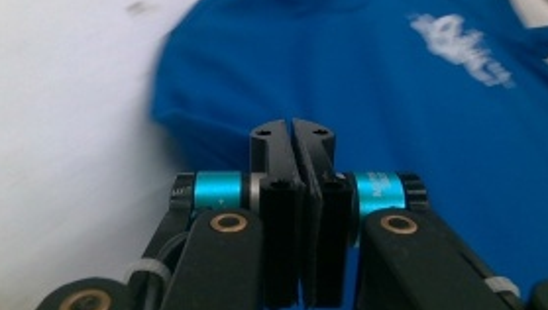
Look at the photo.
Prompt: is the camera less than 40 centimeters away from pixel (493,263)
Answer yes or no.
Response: Yes.

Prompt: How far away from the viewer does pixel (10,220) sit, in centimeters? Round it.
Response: Approx. 13 centimeters.

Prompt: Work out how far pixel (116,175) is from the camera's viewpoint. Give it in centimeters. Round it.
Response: Approx. 15 centimeters.

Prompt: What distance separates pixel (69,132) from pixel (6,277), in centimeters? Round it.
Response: Approx. 6 centimeters.

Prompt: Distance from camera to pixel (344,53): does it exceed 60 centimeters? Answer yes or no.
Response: No.

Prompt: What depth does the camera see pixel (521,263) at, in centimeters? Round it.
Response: Approx. 23 centimeters.

